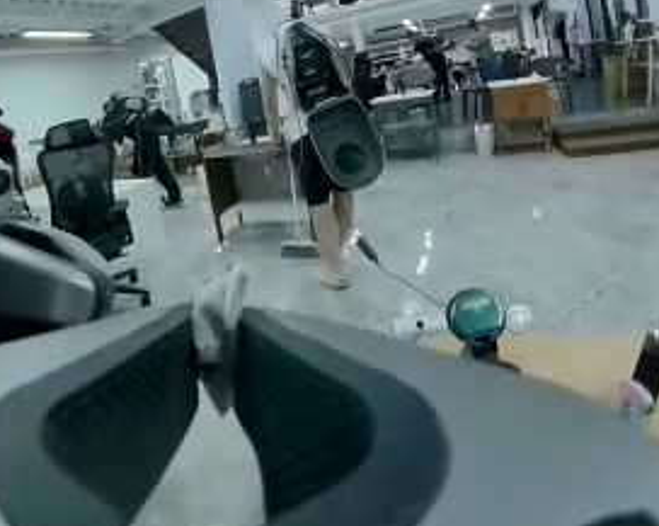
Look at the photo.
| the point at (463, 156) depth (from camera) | 13 feet |
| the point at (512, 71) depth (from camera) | 13 feet |
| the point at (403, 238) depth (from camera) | 8 feet |
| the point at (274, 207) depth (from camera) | 9 feet |
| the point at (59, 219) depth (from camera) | 6 feet |
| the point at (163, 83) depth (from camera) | 13 feet |
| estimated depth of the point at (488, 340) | 2 feet |
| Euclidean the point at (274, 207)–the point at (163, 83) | 9 feet |
